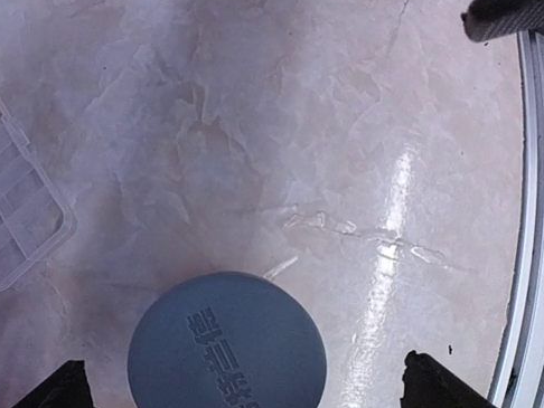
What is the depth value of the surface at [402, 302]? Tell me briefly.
I'd estimate 208 mm.
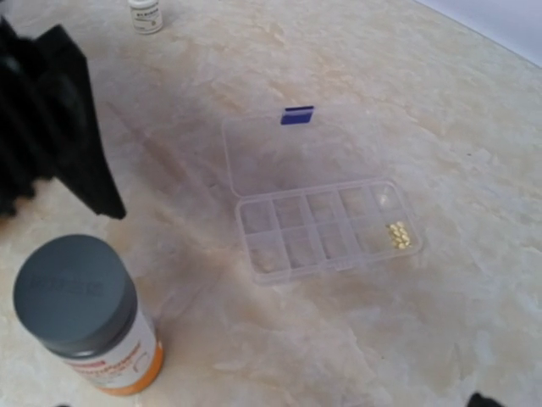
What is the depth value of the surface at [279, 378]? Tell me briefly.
I'd estimate 258 mm.
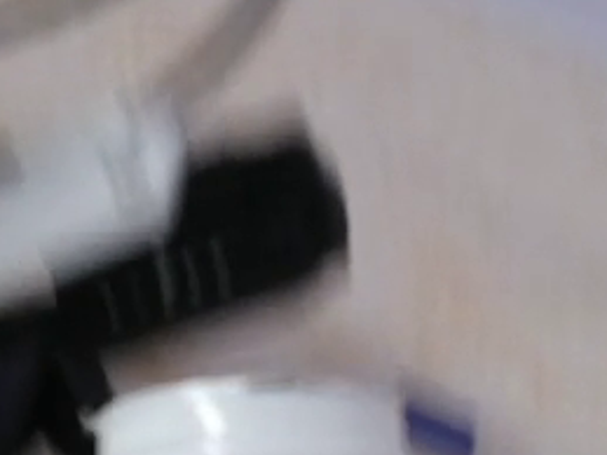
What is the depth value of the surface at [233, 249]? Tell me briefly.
I'd estimate 201 mm.
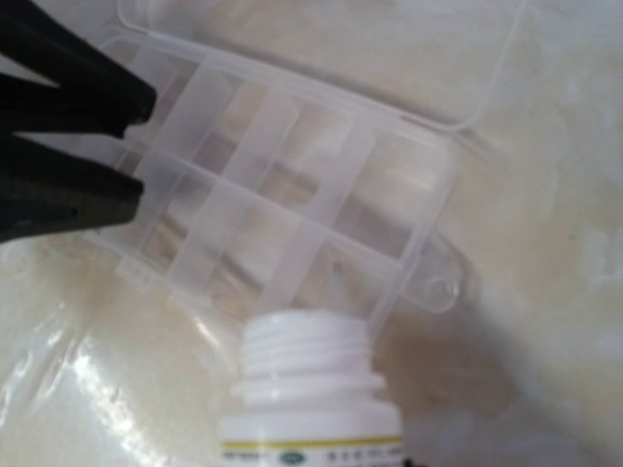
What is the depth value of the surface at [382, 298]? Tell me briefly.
I'd estimate 125 mm.
